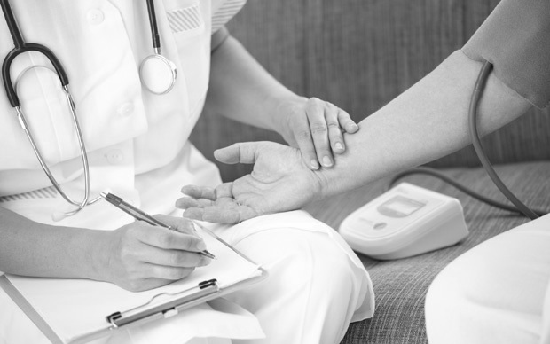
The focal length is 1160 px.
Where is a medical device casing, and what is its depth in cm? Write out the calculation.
Position in the image: (404, 223)
Opposite edges: (340, 232), (463, 215)
Size in pixels = sqrt((463 - 340)**2 + (232 - 215)**2) = 124 px
Real size ~ 15.1 cm
Depth = focal length * real size / size in pixels = 1160 * 15.1 / 124 = 141.3 cm
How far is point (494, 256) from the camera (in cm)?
109.8
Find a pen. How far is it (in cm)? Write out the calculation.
Position in the image: (141, 215)
Opposite edges: (100, 192), (215, 256)
Size in pixels = sqrt((215 - 100)**2 + (256 - 192)**2) = 132 px
Real size ~ 12.9 cm
Depth = focal length * real size / size in pixels = 1160 * 12.9 / 132 = 113.4 cm
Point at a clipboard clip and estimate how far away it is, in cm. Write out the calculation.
Position in the image: (165, 304)
Opposite edges: (107, 322), (218, 287)
Size in pixels = sqrt((218 - 107)**2 + (322 - 287)**2) = 116 px
Real size ~ 10.7 cm
Depth = focal length * real size / size in pixels = 1160 * 10.7 / 116 = 107.0 cm
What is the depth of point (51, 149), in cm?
121.7
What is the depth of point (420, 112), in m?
1.290
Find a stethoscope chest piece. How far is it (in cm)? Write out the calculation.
Position in the image: (158, 74)
Opposite edges: (148, 56), (167, 92)
Size in pixels = sqrt((167 - 148)**2 + (92 - 56)**2) = 41 px
Real size ~ 4.4 cm
Depth = focal length * real size / size in pixels = 1160 * 4.4 / 41 = 124.5 cm
